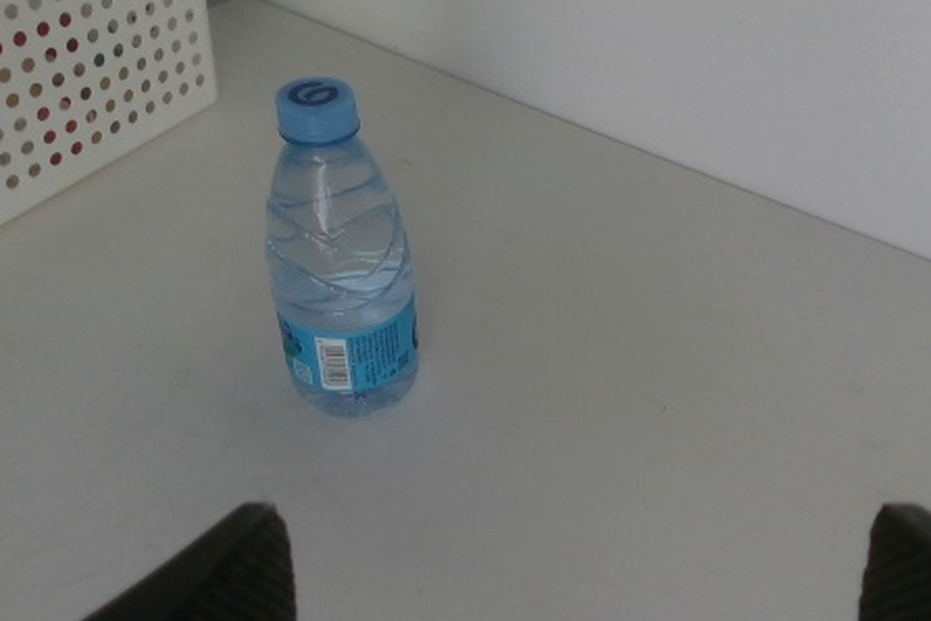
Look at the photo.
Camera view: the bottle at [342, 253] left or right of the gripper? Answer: left
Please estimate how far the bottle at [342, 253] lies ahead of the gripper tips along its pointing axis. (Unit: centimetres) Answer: 29.1
